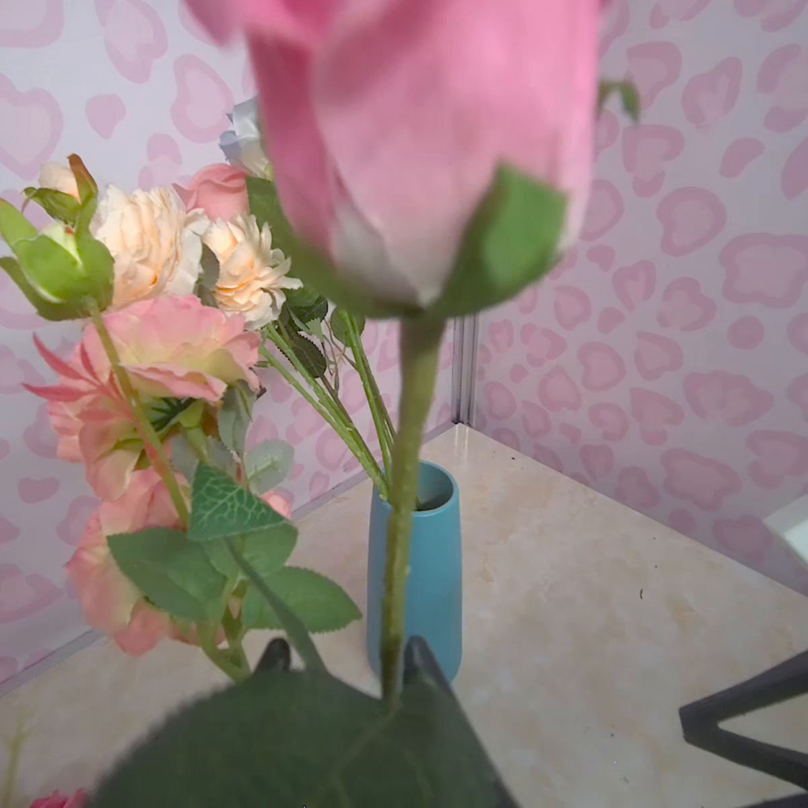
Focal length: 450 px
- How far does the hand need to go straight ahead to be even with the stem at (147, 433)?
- approx. 6.4 centimetres
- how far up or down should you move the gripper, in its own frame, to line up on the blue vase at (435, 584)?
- down by 21.5 centimetres
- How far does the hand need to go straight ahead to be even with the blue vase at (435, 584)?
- approx. 21.8 centimetres
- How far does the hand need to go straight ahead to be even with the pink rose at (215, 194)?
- approx. 25.9 centimetres
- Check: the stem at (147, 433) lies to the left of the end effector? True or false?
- true
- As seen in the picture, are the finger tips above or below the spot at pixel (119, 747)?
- above
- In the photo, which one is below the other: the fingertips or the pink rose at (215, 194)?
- the fingertips
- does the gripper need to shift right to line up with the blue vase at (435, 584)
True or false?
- true
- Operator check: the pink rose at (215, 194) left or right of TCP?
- left
